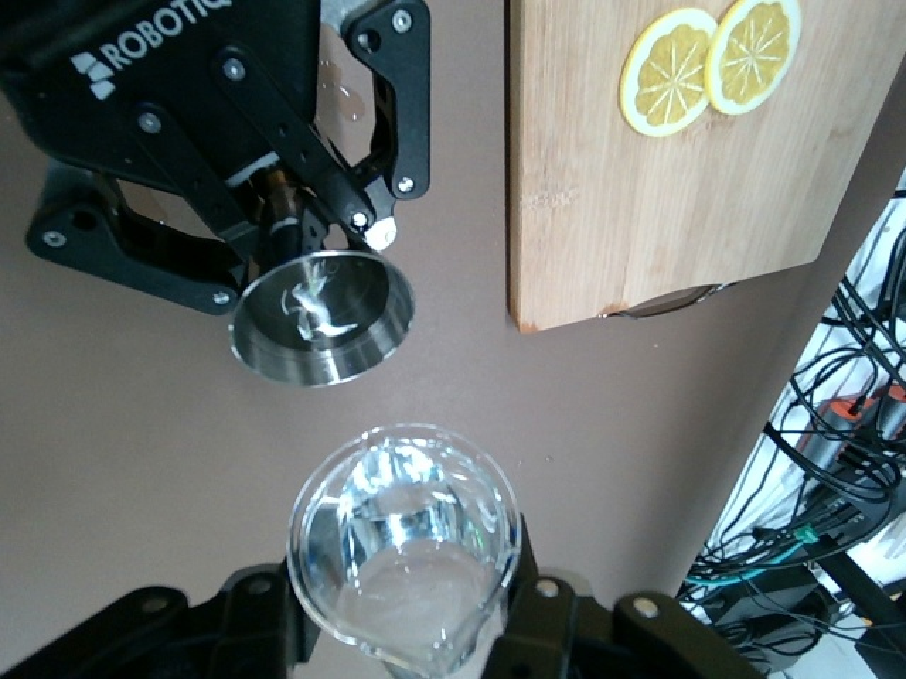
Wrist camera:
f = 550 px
**Question:** What gripper opening do I need for the polished metal cone cup at column 329, row 311? I need it in centimetres. Round it.
**Answer:** Roughly 5 centimetres.

**Question:** Estimate the distance from the camera to the polished metal cone cup at column 329, row 311. I need it in centimetres. Round it.
**Answer:** It's about 15 centimetres away.

